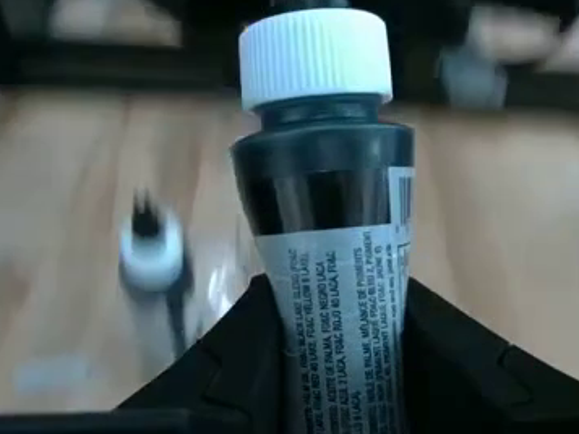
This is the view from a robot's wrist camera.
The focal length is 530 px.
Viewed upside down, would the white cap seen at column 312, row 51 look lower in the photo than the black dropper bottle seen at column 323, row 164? yes
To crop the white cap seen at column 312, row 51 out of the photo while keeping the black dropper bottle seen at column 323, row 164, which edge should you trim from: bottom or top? top
